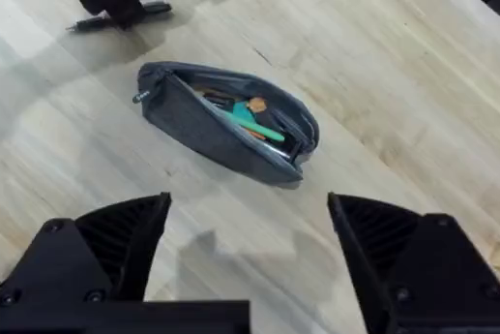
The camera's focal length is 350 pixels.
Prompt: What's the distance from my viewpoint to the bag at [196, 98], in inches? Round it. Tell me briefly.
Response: The camera is separated from the bag at [196, 98] by 15 in.

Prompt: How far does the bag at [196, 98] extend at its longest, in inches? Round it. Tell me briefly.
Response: In real life, the bag at [196, 98] is about 9 in long.

